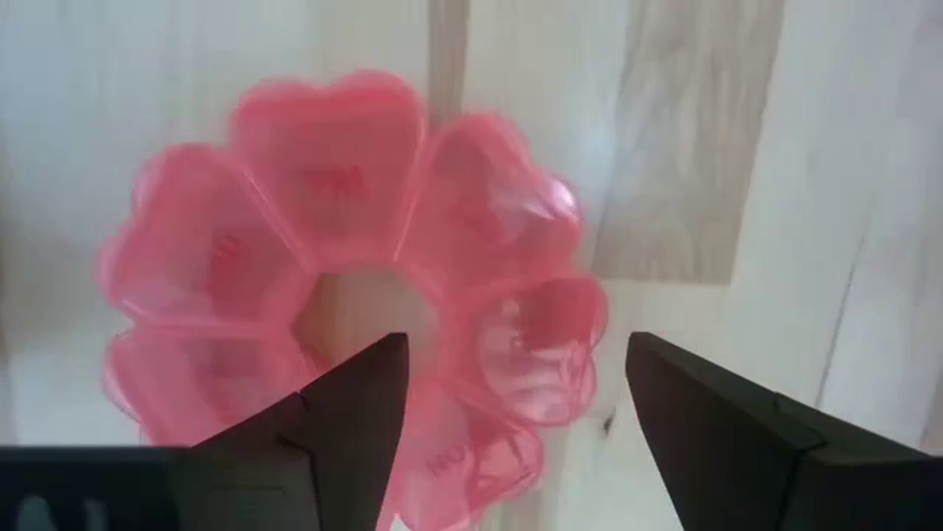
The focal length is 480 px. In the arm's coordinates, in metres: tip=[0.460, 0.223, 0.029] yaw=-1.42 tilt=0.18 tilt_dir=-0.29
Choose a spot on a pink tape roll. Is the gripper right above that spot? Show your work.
Pink tape roll: pixel (326, 162)
Where the gripper would land: (507, 326)
Offset right in the picture ≈ -0.043 m
Offset up in the picture ≈ 0.042 m
Picture right, in the arm's axes = (cos(yaw), sin(yaw)) = (cos(-1.42), sin(-1.42)) = (0.150, -0.989)
Picture up, in the arm's axes = (-sin(yaw), cos(yaw)) = (0.989, 0.150)
Move = offset right · picture right + offset up · picture up = -0.043 · (0.150, -0.989) + 0.042 · (0.989, 0.150) = (0.035, 0.049) m
Target = tip + move = (0.460, 0.223) + (0.035, 0.049) = (0.495, 0.272) m
Distance to move = √(0.035² + 0.049²) = 0.060 m
Lined up (within 0.02 m)? 0.060 ≥ 0.02, so no
